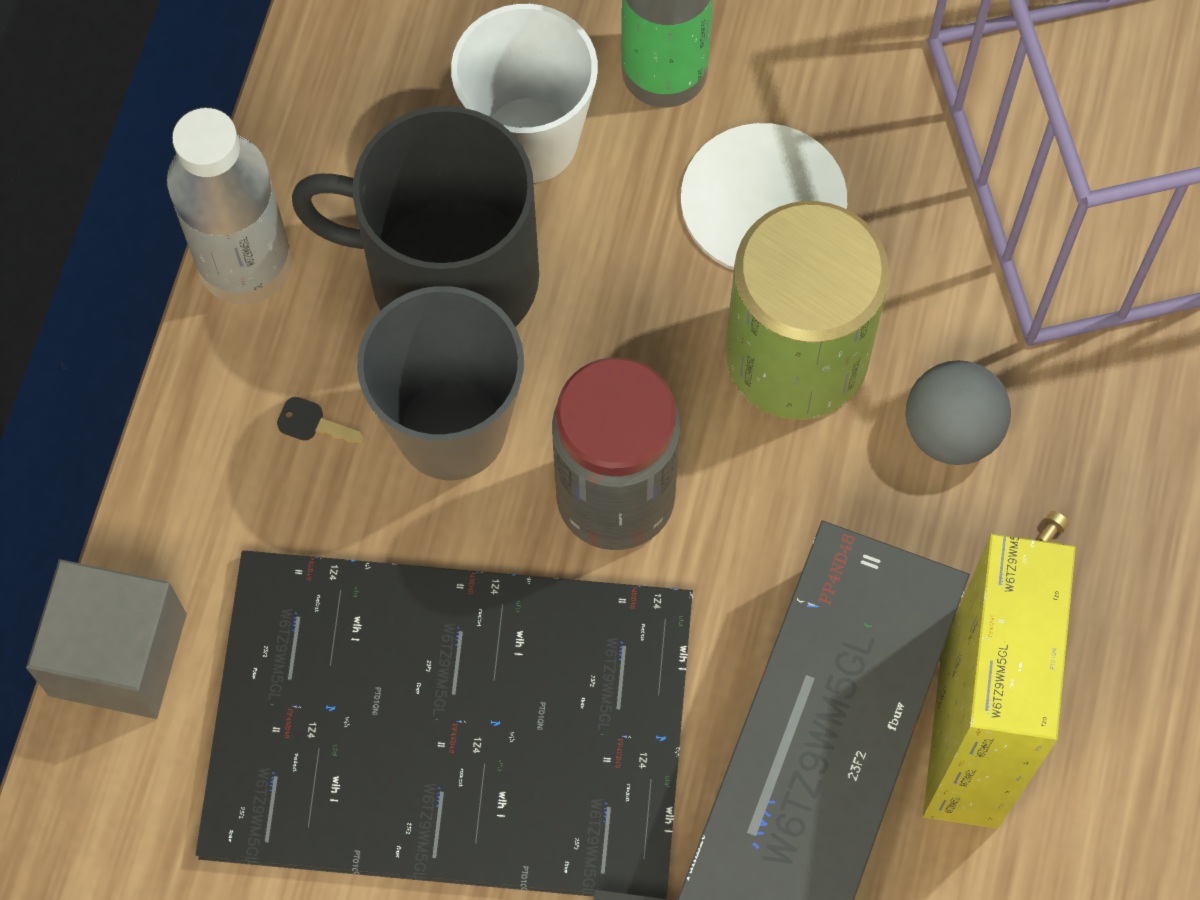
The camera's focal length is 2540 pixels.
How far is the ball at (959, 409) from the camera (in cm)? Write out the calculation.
True size ≈ 5.2 cm
Opposite edges: (940, 461), (976, 364)
Size in pixels = sqrt((976 - 940)^2 + (461 - 364)^2) = 103 px
Depth = focal length * true size / size in pixels = 2540 * 5.2 / 103 = 128.2 cm
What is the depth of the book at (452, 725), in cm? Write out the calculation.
True size ≈ 22.6 cm
Opposite edges: (218, 705), (679, 746)
Size in pixels = sqrt((679 - 218)^2 + (746 - 705)^2) = 463 px
Depth = focal length * true size / size in pixels = 2540 * 22.6 / 463 = 124.0 cm
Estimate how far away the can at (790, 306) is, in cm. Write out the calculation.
True size ≈ 7.1 cm
Opposite edges: (731, 296), (878, 323)
Size in pixels = sqrt((878 - 731)^2 + (323 - 296)^2) = 149 px
Depth = focal length * true size / size in pixels = 2540 * 7.1 / 149 = 121.0 cm
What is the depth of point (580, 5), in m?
1.389
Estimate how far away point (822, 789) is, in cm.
116.2
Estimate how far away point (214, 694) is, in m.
1.253
